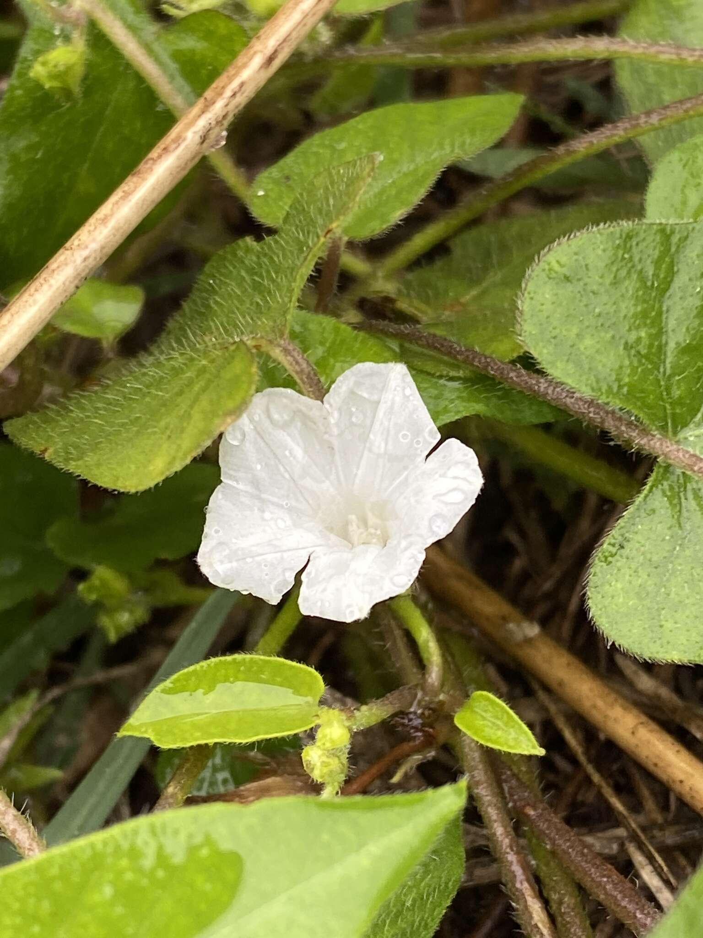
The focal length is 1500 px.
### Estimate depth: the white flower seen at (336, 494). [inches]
Looks like 4.7 in.

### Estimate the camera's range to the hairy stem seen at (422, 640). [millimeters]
It's about 115 mm away.

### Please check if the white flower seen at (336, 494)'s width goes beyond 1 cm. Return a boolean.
True

